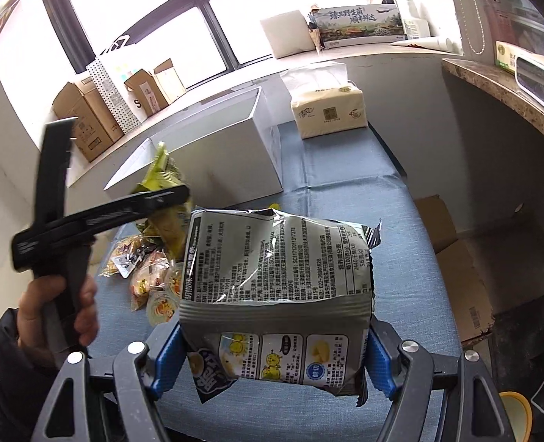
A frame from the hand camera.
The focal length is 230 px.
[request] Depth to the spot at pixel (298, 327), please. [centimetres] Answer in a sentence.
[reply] The spot at pixel (298, 327) is at a depth of 8.2 centimetres.
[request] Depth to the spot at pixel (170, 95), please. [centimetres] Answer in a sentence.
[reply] The spot at pixel (170, 95) is at a depth of 82.5 centimetres.
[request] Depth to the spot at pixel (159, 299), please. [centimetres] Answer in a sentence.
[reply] The spot at pixel (159, 299) is at a depth of 25.8 centimetres.
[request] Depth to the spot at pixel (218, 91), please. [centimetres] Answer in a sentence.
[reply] The spot at pixel (218, 91) is at a depth of 51.4 centimetres.
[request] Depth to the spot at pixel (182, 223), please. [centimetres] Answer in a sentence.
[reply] The spot at pixel (182, 223) is at a depth of 23.6 centimetres.
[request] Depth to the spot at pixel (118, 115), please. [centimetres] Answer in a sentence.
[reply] The spot at pixel (118, 115) is at a depth of 77.1 centimetres.
